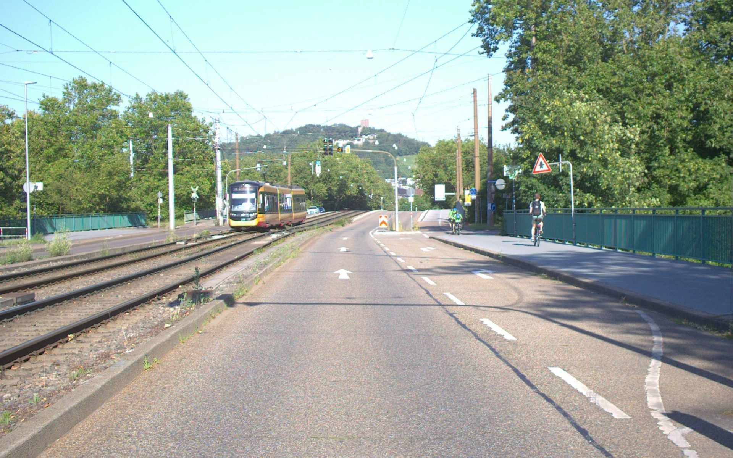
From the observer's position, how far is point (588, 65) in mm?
69528

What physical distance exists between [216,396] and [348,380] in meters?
1.48

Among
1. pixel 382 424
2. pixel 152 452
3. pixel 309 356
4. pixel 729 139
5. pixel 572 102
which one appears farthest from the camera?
pixel 729 139

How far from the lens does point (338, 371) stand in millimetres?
12515

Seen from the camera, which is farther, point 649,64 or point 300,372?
point 649,64

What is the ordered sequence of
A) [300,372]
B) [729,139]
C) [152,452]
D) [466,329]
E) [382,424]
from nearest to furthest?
[152,452], [382,424], [300,372], [466,329], [729,139]

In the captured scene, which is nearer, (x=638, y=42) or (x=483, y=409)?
(x=483, y=409)

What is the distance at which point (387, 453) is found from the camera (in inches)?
328

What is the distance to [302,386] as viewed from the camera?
37.3 feet

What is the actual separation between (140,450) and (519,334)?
8832 millimetres

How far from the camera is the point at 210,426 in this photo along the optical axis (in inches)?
366

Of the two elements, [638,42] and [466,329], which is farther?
[638,42]

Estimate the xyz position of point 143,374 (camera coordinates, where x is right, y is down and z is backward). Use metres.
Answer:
(-1.96, 1.32, -11.63)

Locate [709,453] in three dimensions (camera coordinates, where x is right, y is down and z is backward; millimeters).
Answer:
(2207, 1458, -8357)

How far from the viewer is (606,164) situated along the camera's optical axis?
58.5 m

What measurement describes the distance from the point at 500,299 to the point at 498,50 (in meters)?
55.2

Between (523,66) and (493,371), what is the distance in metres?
67.9

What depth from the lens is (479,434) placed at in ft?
29.6

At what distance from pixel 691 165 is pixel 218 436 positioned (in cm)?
6019

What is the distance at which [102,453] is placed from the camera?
820cm

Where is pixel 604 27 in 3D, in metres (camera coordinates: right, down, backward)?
(12.58, -10.24, -68.43)

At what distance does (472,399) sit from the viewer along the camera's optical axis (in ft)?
35.0

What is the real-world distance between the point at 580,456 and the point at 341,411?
2.29 m
